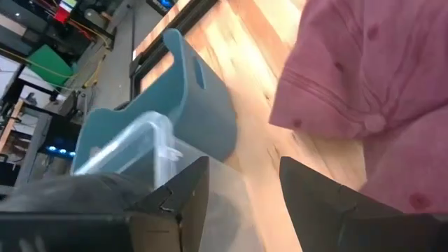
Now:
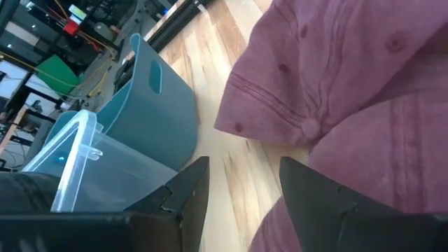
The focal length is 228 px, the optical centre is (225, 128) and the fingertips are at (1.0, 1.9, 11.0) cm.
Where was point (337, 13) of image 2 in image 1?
[419, 16]
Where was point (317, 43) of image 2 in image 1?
[388, 44]
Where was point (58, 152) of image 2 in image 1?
[125, 153]
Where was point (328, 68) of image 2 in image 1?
[401, 69]
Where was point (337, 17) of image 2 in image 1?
[418, 20]
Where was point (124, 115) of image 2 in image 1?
[185, 113]
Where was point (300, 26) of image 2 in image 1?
[366, 26]
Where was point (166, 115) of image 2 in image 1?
[213, 111]
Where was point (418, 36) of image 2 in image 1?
out of view
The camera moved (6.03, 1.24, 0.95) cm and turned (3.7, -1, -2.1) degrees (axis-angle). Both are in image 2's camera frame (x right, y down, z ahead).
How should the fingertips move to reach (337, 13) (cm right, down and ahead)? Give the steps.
Same point in image 1: (419, 16)
Lens distortion: small
With the camera's turn undone = (419, 16) rotated by (-3.7, 1, 2.1) degrees = (424, 39)
Parallax in x = 424 - 337 = 87 px
Pixels from centre = 424 - 225 = 199 px
Depth = (focal length * move right - pixels from centre * move ahead) / parallax = (228 * 6.03 - 199 * 0.95) / 87 = (1374.84 - 189.05) / 87 = 1185.79 / 87 = 13.6 cm
Right of the camera = (x - centre x) * depth / focal length = (337 - 225) * 13.6 / 228 = 6.7 cm
Down from the camera = (y - centre y) * depth / focal length = (13 - 128) * 13.6 / 228 = -6.9 cm
Offset = (right, down, depth) - fingertips = (6.7, -6.9, 13.6) - (1.0, 1.9, 11.0) = (5.7, -8.8, 2.6) cm
If I closed now, would that point be between the fingertips? no
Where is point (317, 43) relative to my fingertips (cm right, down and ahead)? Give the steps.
Same point in image 1: (388, 44)
Lens distortion: small
With the camera's turn undone = (388, 44) rotated by (-3.7, 1, 2.1) degrees = (393, 65)
Parallax in x = 393 - 317 = 76 px
Pixels from centre = 393 - 225 = 168 px
Depth = (focal length * move right - pixels from centre * move ahead) / parallax = (228 * 6.03 - 168 * 0.95) / 76 = (1374.84 - 159.6) / 76 = 1215.24 / 76 = 16.0 cm
Right of the camera = (x - centre x) * depth / focal length = (317 - 225) * 16.0 / 228 = 6.5 cm
Down from the camera = (y - centre y) * depth / focal length = (43 - 128) * 16.0 / 228 = -6.0 cm
Offset = (right, down, depth) - fingertips = (6.5, -6.0, 16.0) - (1.0, 1.9, 11.0) = (5.5, -7.9, 5.0) cm
If I closed now, would that point be between the fingertips? no
